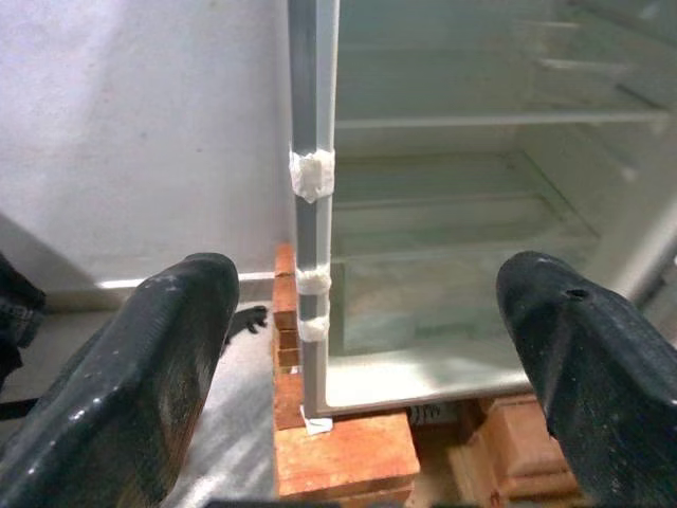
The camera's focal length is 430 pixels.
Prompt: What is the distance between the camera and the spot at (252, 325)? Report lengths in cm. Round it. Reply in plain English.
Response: From the viewpoint of this photo, the spot at (252, 325) is 99 cm away.

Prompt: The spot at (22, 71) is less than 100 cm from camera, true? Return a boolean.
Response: true

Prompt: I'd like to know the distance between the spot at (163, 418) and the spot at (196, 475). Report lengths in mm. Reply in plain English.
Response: Taking depth into account, the spot at (163, 418) and the spot at (196, 475) are 843 mm apart.

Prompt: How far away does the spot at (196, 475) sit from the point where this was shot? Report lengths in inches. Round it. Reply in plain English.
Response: In this image, the depth of the spot at (196, 475) is roughly 31 in.

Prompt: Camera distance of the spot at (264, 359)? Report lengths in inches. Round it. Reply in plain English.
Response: The spot at (264, 359) sits 37 in from the camera.

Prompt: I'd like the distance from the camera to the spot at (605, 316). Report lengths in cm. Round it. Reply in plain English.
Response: The depth of the spot at (605, 316) is 7 cm.

